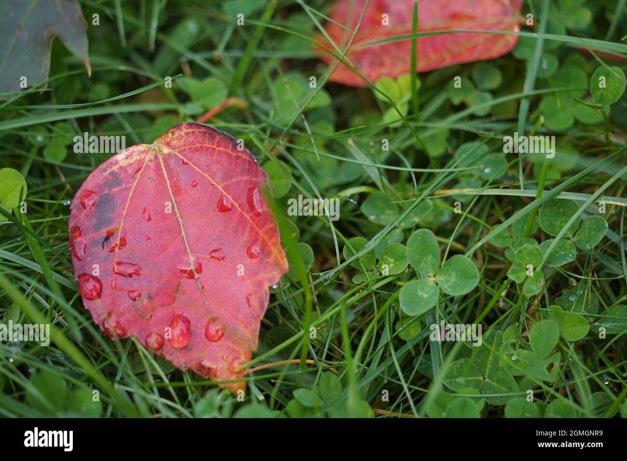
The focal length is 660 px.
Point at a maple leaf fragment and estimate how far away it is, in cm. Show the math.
Pixel: (179, 249)
Opposite edges: (154, 142), (211, 379)
Span in the image = √((211 − 154)² + (379 − 142)²) = 244 px
Physical span ≈ 5.8 cm
Distance = focal length × physical span / span in the image = 660 × 5.8 / 244 = 15.7 cm
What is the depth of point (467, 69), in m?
0.207
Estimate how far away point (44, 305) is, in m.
0.165
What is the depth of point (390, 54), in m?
0.206
